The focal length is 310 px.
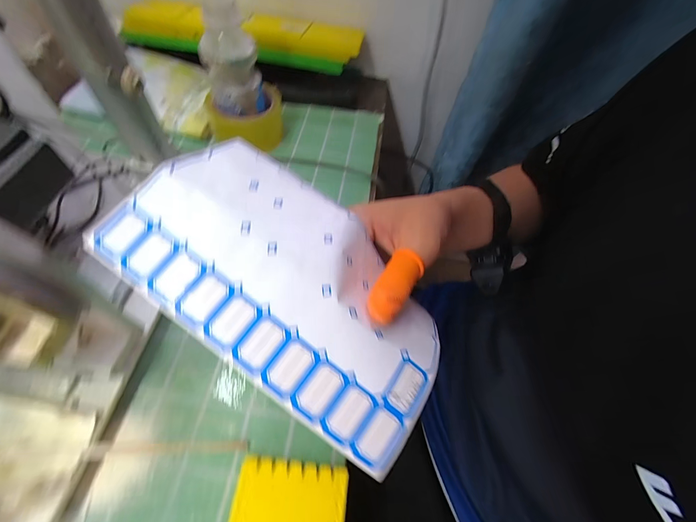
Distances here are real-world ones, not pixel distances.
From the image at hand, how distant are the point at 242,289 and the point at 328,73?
0.428 m

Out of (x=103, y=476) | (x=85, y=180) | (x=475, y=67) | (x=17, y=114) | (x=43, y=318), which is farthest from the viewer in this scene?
(x=475, y=67)

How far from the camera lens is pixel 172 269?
6.56 inches

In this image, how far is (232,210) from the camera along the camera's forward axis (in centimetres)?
17.8

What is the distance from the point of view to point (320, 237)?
18.8 cm

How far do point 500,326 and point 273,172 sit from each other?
258 mm

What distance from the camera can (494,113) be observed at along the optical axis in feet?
1.472

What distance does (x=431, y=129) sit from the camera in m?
0.626

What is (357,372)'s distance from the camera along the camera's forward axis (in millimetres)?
166

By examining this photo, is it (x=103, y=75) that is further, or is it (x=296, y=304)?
(x=103, y=75)

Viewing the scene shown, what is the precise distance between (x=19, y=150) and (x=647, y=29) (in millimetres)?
696

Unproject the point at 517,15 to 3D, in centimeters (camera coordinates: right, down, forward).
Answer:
(20.1, -29.1, 36.5)

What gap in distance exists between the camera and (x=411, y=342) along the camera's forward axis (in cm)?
18.3

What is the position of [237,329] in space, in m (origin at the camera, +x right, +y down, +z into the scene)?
(-0.058, 0.036, 0.163)

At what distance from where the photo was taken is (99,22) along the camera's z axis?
0.749 feet

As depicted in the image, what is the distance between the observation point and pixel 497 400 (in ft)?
0.948

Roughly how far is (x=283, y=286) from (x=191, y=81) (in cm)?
46.6

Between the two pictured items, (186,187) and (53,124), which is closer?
(186,187)

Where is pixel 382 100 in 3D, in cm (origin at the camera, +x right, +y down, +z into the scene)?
(5.6, -26.3, 50.6)

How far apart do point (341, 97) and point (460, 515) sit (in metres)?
0.547

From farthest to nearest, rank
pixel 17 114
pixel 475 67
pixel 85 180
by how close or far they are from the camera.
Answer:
pixel 475 67
pixel 85 180
pixel 17 114

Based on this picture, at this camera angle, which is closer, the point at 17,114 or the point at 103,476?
the point at 103,476

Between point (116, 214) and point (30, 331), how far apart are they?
6.8 cm
